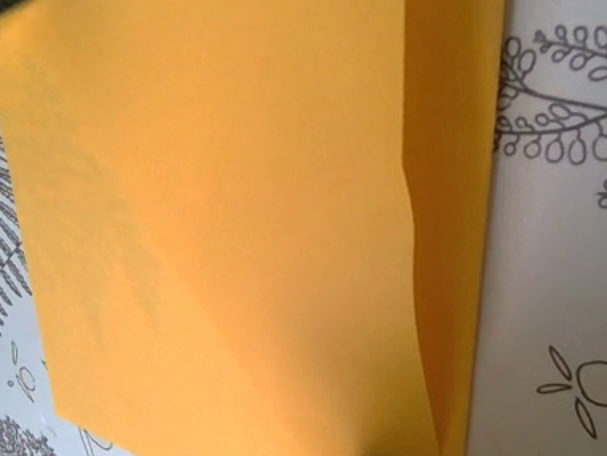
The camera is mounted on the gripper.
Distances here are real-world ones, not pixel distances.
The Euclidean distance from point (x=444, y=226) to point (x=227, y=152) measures three centimetres.
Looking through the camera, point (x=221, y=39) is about eight centimetres away.
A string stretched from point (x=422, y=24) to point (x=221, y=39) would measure three centimetres.
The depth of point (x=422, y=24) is six centimetres.
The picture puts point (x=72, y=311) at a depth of thirteen centimetres.
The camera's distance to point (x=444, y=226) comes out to seven centimetres.
